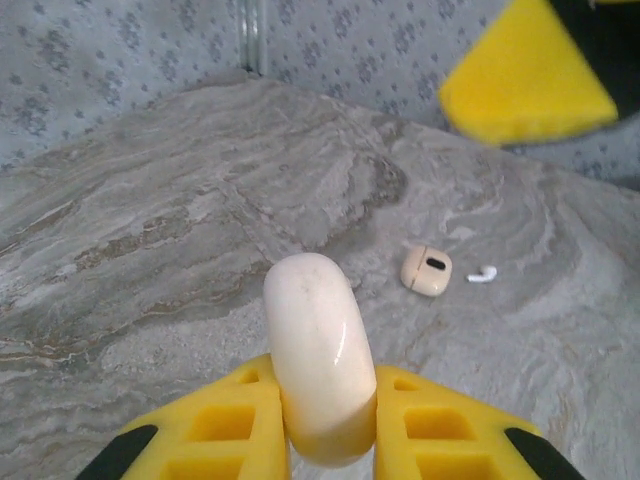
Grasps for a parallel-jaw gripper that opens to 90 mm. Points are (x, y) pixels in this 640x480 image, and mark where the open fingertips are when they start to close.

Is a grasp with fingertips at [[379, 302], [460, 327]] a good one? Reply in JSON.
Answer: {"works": false, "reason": "misses"}

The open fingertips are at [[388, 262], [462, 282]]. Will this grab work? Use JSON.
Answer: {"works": true}

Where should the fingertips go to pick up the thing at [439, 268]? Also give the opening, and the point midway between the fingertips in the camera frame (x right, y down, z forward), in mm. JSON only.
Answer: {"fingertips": [[391, 264], [457, 287]], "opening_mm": 66, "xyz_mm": [104, 35, 384]}

